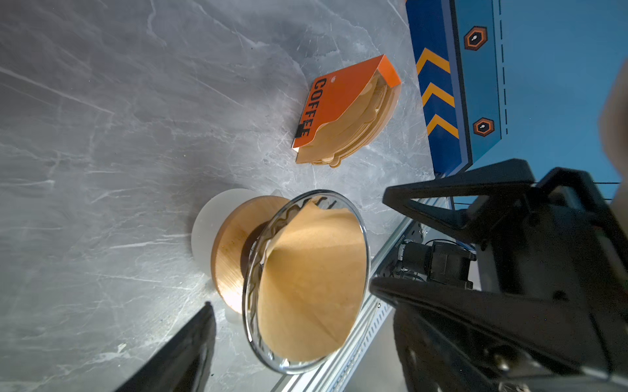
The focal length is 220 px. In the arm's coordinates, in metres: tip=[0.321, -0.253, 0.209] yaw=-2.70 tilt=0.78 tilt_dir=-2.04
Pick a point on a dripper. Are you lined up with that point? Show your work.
Dripper: at (259, 244)
Going straight down, the gripper lands at: (225, 259)
Offset right in the image ≈ -0.004 m
Offset up in the image ≈ 0.025 m
Image right, in the arm's axes = (cos(yaw), sin(yaw)) = (cos(-2.70), sin(-2.70)) = (-0.904, -0.427)
Image up, in the arm's axes = (-sin(yaw), cos(yaw)) = (0.427, -0.904)
Move = offset right · image right + offset up · image up = -0.004 · (-0.904, -0.427) + 0.025 · (0.427, -0.904) = (0.014, -0.021) m
Goal = tip + move = (0.321, -0.253) + (0.014, -0.021) = (0.335, -0.274) m
Distance to move = √(0.014² + (-0.021)²) = 0.025 m
Lined up (within 0.02 m)? 0.025 ≥ 0.02, so no
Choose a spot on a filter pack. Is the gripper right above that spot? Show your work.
Filter pack: at (339, 111)
Going straight down, the gripper lands at: (225, 259)
Offset right in the image ≈ 0.145 m
Offset up in the image ≈ 0.139 m
Image right, in the arm's axes = (cos(yaw), sin(yaw)) = (cos(-2.70), sin(-2.70)) = (-0.904, -0.427)
Image up, in the arm's axes = (-sin(yaw), cos(yaw)) = (0.427, -0.904)
Move = offset right · image right + offset up · image up = 0.145 · (-0.904, -0.427) + 0.139 · (0.427, -0.904) = (-0.072, -0.188) m
Goal = tip + move = (0.321, -0.253) + (-0.072, -0.188) = (0.249, -0.441) m
Distance to move = √((-0.072)² + (-0.188)²) = 0.201 m
Lined up (within 0.02 m)? 0.201 ≥ 0.02, so no
